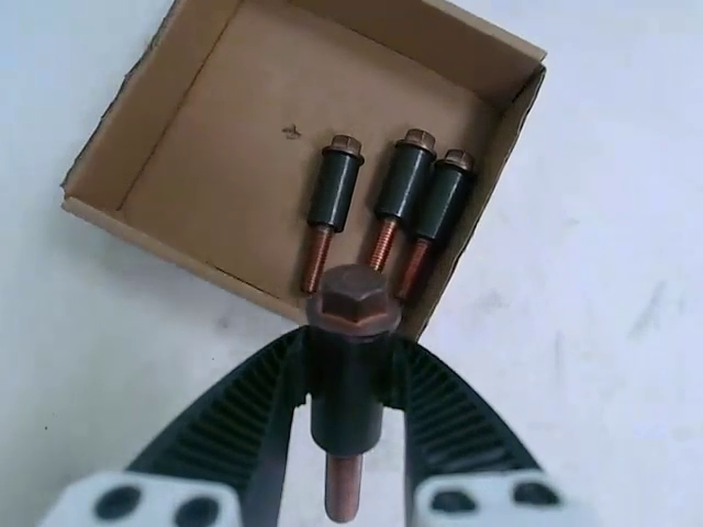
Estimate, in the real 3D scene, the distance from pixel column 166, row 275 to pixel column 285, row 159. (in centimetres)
8.0
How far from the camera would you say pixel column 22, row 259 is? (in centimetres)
23.7
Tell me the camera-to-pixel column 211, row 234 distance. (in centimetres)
23.9
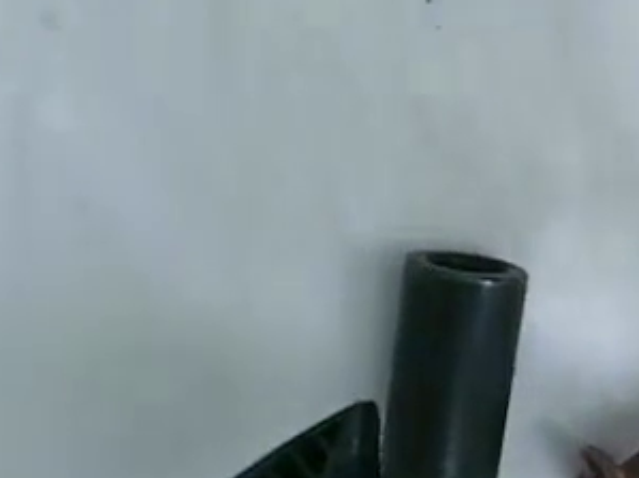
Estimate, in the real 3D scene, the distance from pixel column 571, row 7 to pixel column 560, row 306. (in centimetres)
4.3
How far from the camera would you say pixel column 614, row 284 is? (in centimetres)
14.0
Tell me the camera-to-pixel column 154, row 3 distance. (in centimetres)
14.8
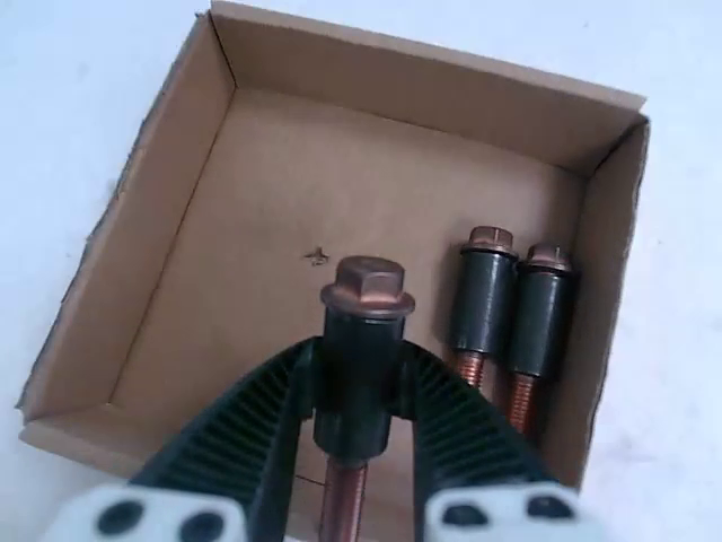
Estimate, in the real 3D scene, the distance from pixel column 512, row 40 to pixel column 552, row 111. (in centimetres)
6.6
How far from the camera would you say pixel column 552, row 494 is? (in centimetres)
7.7
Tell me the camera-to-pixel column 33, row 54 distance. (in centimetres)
23.6
